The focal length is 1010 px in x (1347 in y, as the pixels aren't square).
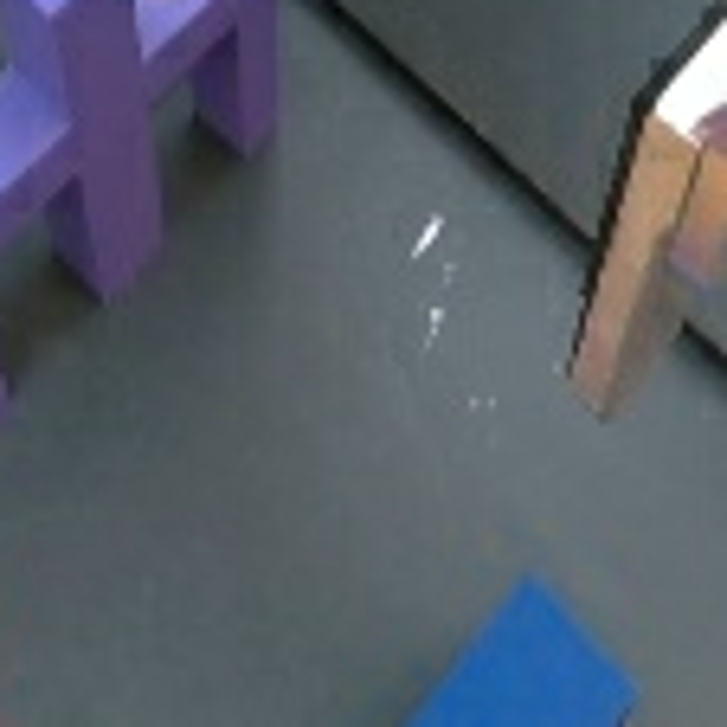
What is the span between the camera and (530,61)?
379mm

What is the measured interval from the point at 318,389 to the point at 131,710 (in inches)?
3.98

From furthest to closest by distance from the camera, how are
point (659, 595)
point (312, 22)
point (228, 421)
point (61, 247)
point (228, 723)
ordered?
point (312, 22) > point (61, 247) > point (228, 421) > point (659, 595) > point (228, 723)

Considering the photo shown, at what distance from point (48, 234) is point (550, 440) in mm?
190

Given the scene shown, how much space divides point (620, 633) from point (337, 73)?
20.3 centimetres

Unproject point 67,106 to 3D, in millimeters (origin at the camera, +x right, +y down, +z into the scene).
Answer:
(-89, -58, 298)

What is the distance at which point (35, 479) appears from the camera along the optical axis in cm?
32.5

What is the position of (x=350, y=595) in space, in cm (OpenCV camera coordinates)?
(-0.4, 5.3, 31.2)

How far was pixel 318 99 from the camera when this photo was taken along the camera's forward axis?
407 mm

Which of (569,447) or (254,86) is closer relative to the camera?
(569,447)

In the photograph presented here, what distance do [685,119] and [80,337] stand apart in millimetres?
275

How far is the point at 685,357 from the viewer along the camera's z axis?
35.7 centimetres

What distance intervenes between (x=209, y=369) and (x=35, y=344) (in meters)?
0.062

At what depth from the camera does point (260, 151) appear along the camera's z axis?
1.290 feet

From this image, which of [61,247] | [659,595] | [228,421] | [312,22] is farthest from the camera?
[312,22]

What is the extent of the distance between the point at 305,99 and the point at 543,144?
0.318 ft

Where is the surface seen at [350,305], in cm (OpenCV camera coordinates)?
(-0.5, -1.6, 36.2)

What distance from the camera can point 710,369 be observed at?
35.5 cm

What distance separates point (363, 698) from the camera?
298mm

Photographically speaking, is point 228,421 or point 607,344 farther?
point 228,421

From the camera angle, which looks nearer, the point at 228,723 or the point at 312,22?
the point at 228,723

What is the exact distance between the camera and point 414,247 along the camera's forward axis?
0.374 m

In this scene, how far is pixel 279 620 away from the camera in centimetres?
30.8
